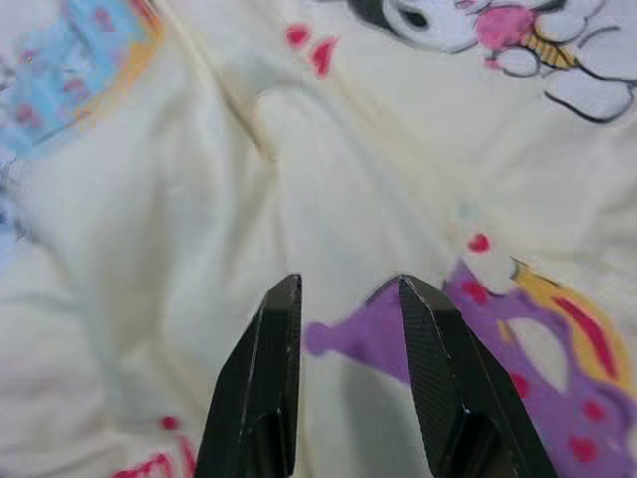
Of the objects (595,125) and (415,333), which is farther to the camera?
(595,125)

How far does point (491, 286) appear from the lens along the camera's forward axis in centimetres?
15.5

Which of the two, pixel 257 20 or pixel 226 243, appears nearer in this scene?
pixel 226 243

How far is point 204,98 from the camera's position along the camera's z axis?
0.224 m

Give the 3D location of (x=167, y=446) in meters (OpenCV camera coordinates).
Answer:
(-0.055, 0.079, 0.147)

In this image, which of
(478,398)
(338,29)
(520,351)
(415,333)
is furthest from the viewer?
(338,29)

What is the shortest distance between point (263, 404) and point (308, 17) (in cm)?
25.3

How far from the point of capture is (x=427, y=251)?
16.0 centimetres

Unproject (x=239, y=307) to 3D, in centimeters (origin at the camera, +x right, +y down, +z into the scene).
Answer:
(-3.1, 2.9, 15.9)

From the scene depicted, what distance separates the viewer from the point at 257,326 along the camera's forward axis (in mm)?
86

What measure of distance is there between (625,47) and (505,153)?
0.092 meters

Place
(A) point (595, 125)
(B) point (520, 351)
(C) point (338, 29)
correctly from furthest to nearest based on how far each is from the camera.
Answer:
1. (C) point (338, 29)
2. (A) point (595, 125)
3. (B) point (520, 351)

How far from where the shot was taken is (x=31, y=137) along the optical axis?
0.736ft

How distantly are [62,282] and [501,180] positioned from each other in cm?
19.8

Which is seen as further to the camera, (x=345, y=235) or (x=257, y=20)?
(x=257, y=20)

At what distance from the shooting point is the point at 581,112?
19.4 centimetres

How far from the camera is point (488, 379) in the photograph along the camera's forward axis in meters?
0.074

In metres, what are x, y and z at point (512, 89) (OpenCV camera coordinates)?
(0.101, -0.074, 0.205)

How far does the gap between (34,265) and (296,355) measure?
0.152 meters

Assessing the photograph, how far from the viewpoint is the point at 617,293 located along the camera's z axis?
0.158m

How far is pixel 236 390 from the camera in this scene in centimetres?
7.2

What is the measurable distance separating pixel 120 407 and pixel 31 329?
0.054 metres

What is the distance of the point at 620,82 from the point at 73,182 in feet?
0.899
